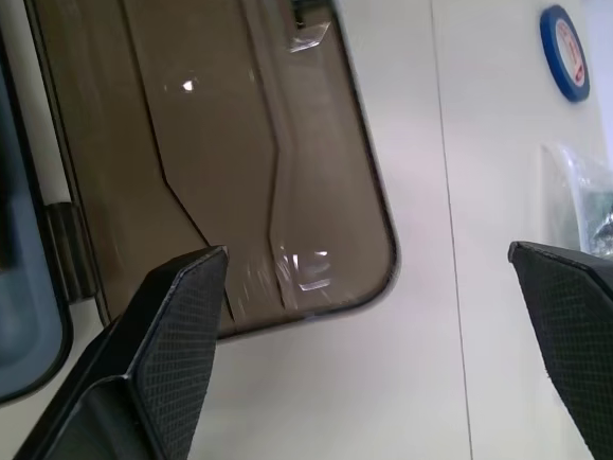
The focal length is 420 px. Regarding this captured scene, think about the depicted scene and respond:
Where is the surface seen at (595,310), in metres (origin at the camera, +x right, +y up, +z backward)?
(0.048, -0.013, -0.068)

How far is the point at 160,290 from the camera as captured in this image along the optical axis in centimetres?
7.2

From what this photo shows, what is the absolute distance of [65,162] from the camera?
121 millimetres

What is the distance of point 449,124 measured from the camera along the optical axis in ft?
0.963

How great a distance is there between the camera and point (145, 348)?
6.1 centimetres

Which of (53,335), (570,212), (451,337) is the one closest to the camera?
(53,335)

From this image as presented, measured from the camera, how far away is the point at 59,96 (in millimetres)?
122

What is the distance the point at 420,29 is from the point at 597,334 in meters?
0.281

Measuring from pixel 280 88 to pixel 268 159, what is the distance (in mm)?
31

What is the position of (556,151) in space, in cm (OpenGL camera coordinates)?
(21.9, 6.9, -36.3)

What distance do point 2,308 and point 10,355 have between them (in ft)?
0.038

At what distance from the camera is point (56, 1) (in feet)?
0.412

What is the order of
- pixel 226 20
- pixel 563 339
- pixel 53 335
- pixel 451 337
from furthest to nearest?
pixel 451 337, pixel 226 20, pixel 53 335, pixel 563 339

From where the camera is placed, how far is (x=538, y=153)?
36.3 centimetres

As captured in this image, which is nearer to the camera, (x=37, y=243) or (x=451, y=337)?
(x=37, y=243)

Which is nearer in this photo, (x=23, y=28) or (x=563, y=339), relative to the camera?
(x=563, y=339)

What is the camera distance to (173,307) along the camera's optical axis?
0.227 ft

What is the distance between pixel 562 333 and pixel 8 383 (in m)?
0.124

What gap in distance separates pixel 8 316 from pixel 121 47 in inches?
3.41

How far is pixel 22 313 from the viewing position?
0.106 metres

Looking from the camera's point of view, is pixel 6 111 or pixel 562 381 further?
pixel 6 111

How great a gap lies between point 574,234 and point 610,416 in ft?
1.013

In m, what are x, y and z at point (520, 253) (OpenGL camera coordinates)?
(0.050, -0.006, -0.096)
